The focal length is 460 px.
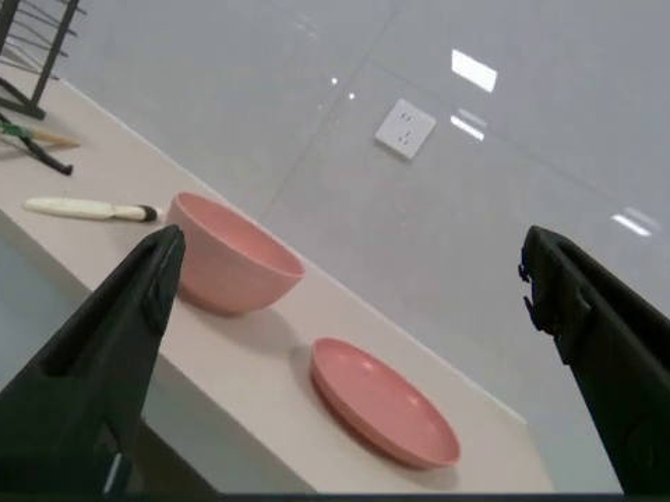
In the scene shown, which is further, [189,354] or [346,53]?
[346,53]

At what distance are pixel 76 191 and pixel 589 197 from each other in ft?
2.434

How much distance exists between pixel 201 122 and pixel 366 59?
37.2cm

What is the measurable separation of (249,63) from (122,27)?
0.353 metres

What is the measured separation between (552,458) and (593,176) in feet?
1.546

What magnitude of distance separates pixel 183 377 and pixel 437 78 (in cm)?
71.3

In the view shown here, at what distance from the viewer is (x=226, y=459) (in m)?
0.286

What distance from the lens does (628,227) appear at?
2.393 feet

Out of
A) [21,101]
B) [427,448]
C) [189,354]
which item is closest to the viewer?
[189,354]

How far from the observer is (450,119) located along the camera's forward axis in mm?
813

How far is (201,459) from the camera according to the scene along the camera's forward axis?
292mm

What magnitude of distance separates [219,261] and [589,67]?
2.316ft

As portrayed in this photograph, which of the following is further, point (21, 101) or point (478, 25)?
point (478, 25)

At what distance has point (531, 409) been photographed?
0.767 meters

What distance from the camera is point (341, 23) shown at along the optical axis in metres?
0.875

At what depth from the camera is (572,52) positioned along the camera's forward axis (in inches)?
29.68

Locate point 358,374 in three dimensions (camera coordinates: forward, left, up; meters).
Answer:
(0.477, -0.023, -0.130)

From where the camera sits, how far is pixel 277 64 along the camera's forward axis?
91.8 cm

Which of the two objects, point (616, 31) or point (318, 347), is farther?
point (616, 31)

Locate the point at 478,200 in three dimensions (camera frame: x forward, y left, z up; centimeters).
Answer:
(79.9, -24.8, 8.8)

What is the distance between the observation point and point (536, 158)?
77.0 centimetres

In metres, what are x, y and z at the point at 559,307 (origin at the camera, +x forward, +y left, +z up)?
(0.109, -0.053, -0.013)

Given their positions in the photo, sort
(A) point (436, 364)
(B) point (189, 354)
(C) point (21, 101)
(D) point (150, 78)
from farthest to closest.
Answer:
(D) point (150, 78) > (A) point (436, 364) > (C) point (21, 101) > (B) point (189, 354)
